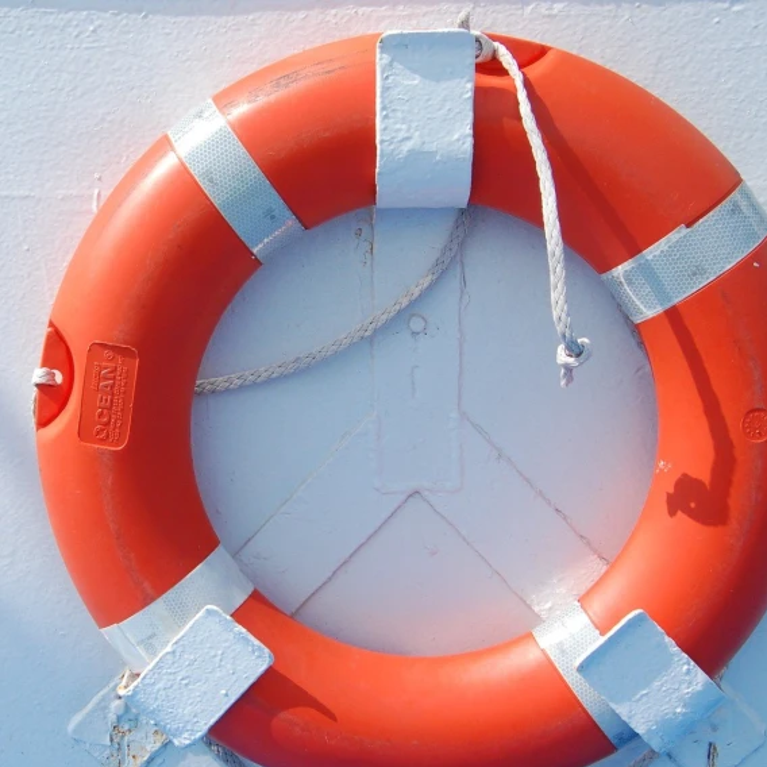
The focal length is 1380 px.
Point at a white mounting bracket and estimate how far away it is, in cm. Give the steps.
Position in the image: (671, 700)
Edges: (601, 639), (740, 762)
Apparent size = sqrt((740 - 601)^2 + (762 - 639)^2) = 186 px
Actual size ≈ 17.3 cm
Depth = focal length * actual size / apparent size = 1380 * 17.3 / 186 = 128.4 cm
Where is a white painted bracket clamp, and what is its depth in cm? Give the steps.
Position in the image: (172, 693)
Edges: (91, 752), (253, 636)
Apparent size = sqrt((253 - 91)^2 + (752 - 636)^2) = 199 px
Actual size ≈ 18.7 cm
Depth = focal length * actual size / apparent size = 1380 * 18.7 / 199 = 129.7 cm
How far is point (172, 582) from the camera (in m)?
1.288
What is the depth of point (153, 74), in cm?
135.1
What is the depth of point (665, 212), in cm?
125.2
